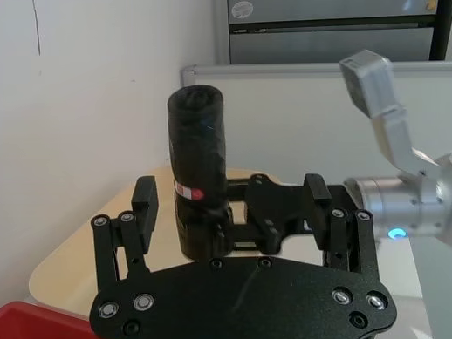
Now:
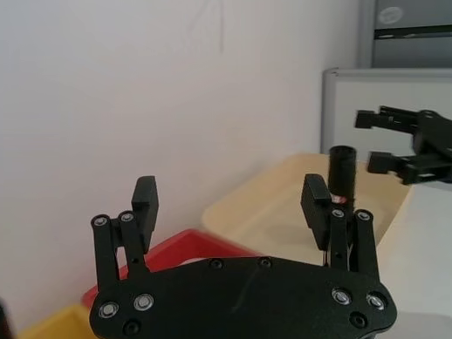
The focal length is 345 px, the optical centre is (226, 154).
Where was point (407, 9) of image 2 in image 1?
[256, 3]
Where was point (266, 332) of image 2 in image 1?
on the gripper
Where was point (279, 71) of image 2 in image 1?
[130, 70]
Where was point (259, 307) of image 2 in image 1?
on the gripper
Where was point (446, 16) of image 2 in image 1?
[291, 12]
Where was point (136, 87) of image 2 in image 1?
out of view
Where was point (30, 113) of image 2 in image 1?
out of view
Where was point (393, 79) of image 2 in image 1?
[250, 75]
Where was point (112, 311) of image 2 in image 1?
on the gripper
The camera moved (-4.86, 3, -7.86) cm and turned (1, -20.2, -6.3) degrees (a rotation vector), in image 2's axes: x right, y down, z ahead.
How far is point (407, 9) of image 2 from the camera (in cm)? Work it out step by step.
Same point in image 1: (256, 3)
Lens distortion: small
With the camera's turn undone = (256, 3) rotated by (-1, 20.2, 6.3) degrees = (406, 6)
Shift in y = 6 - 9 = -3 px, too small to triangulate
Estimated depth ~ 110.6 cm
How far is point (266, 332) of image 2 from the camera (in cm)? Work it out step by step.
Same point in image 1: it moves with the camera, so can't triangulate
Estimated depth ~ 10.1 cm
